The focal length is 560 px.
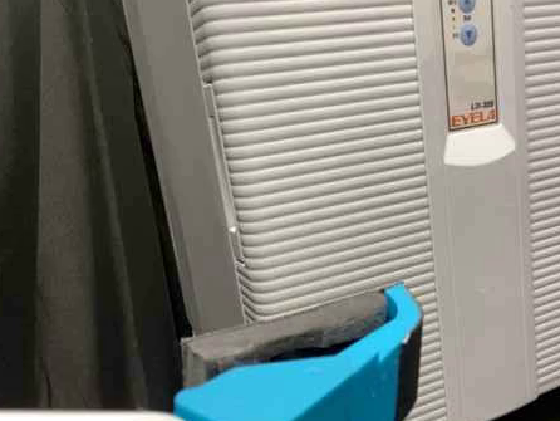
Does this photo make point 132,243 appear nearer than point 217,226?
No

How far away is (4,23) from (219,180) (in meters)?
0.386

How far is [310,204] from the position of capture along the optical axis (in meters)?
0.334

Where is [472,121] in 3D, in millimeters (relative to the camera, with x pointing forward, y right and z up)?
(364, 126, 58)

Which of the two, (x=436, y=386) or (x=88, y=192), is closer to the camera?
(x=436, y=386)

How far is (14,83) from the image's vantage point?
599 millimetres

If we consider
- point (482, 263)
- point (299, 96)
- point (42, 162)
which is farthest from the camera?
point (42, 162)

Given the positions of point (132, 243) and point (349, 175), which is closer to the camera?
point (349, 175)

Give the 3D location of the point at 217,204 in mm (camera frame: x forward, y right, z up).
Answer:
(354, -38, 4)

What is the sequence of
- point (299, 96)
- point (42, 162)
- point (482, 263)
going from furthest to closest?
point (42, 162) → point (482, 263) → point (299, 96)

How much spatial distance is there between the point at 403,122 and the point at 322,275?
4.19 inches

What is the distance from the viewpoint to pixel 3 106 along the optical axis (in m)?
0.601

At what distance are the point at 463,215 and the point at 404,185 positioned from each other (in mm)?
50

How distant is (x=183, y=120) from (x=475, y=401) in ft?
0.944

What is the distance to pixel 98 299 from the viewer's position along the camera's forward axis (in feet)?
2.041

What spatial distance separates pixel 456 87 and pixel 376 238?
0.108 m

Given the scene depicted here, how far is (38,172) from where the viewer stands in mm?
609

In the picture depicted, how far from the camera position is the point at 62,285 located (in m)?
0.622

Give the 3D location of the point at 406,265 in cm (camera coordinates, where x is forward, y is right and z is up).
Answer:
(36.1, 8.2, -3.6)

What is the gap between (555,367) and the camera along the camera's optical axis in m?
0.426

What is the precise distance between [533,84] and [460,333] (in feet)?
0.578

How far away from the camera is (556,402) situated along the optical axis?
0.451m

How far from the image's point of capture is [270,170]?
32.4 centimetres
